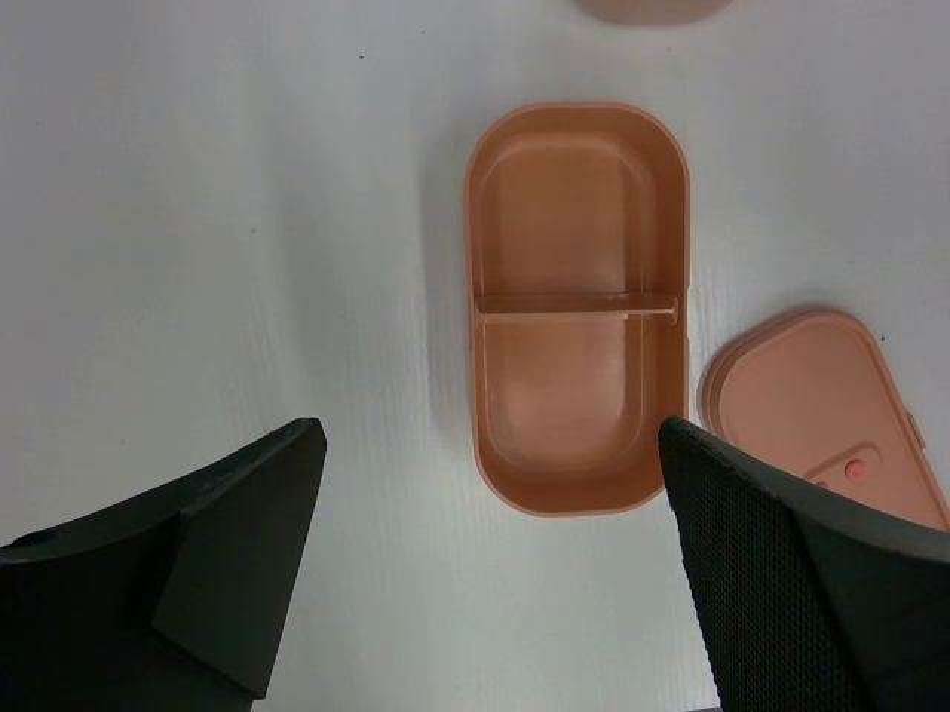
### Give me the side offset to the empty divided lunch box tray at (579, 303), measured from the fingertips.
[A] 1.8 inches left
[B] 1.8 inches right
B

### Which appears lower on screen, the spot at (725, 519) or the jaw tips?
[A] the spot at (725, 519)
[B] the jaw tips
A

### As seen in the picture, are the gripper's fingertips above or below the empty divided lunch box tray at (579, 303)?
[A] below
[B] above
A

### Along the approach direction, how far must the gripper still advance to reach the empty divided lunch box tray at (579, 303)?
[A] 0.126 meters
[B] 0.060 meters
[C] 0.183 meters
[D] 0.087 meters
A

